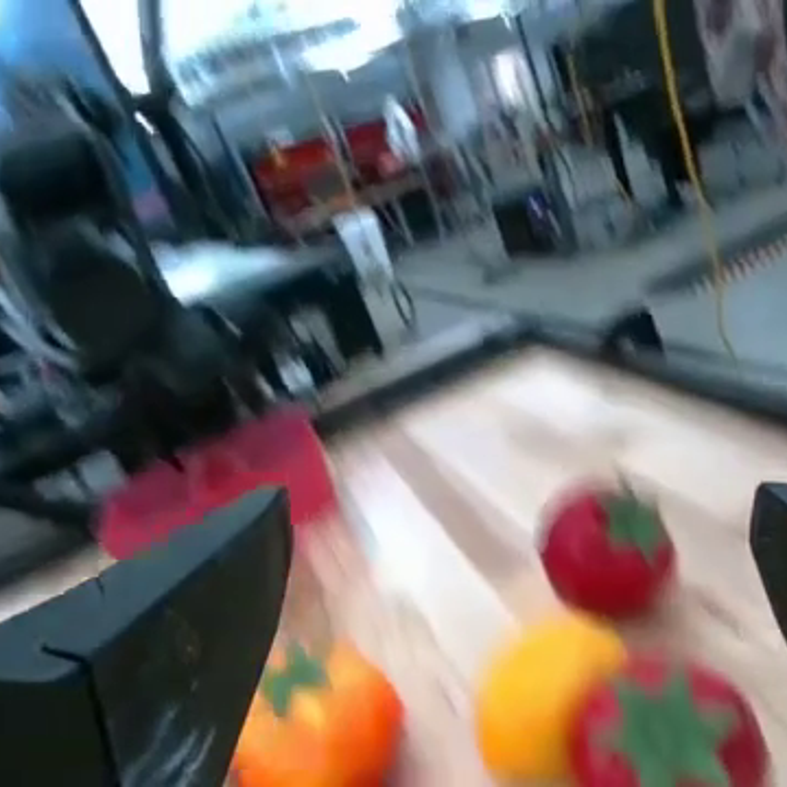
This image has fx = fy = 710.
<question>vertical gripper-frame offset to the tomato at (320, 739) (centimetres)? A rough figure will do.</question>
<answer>18 centimetres down</answer>
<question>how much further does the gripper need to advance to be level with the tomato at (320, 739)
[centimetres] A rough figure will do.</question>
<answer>12 centimetres</answer>
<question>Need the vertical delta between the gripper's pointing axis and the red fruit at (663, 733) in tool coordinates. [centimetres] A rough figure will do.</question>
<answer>12 centimetres down</answer>
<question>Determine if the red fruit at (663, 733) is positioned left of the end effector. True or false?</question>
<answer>False</answer>
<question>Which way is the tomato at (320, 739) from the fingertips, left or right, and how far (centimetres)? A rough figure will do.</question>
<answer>7 centimetres left</answer>
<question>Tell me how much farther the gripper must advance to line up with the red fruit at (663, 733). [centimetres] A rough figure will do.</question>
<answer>7 centimetres</answer>
